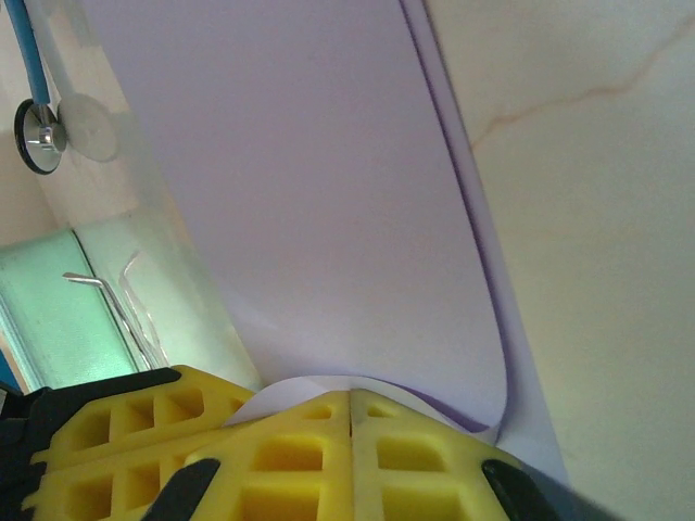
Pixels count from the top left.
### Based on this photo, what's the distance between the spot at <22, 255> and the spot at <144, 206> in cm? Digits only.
33.6

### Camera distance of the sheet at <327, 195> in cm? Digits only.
7.5

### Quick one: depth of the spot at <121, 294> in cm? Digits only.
34.3

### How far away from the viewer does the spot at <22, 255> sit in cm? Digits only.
42.9

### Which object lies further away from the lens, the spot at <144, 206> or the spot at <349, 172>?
spot at <144, 206>

